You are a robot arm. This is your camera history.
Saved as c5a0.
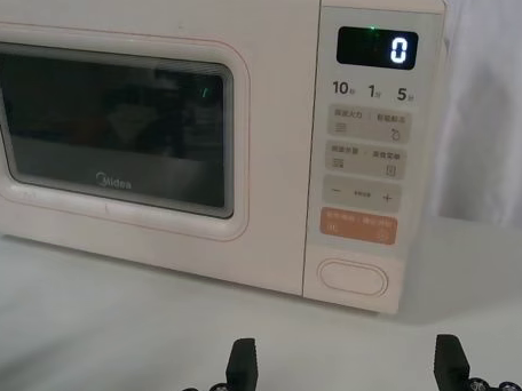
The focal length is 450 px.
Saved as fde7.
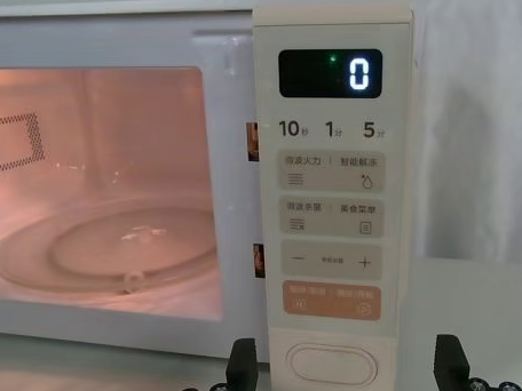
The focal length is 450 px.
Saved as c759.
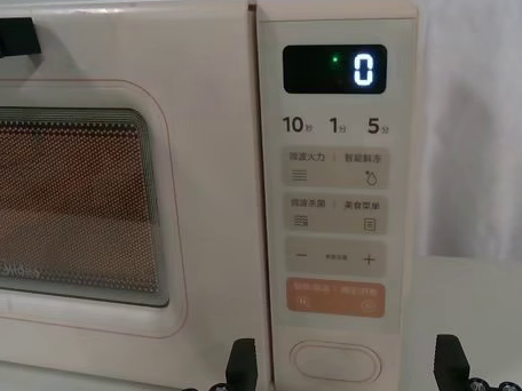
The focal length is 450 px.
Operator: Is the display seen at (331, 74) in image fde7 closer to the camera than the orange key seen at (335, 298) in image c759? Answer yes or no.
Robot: Yes
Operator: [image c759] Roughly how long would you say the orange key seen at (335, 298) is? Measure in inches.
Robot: 2.3 in
